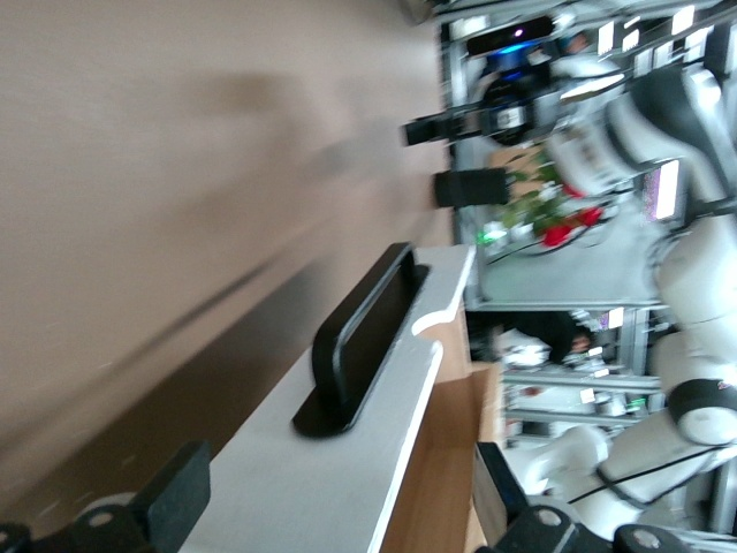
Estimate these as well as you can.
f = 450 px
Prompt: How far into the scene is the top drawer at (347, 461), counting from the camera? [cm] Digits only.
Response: 19.0

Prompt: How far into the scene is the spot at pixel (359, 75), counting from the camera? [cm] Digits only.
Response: 67.7

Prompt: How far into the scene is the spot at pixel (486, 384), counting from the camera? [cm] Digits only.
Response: 44.0

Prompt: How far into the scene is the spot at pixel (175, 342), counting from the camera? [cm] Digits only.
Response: 31.9

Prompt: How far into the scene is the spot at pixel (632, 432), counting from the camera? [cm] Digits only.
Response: 80.9

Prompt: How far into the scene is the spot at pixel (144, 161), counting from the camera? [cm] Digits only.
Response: 29.4

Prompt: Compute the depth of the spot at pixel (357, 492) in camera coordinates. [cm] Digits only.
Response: 17.5

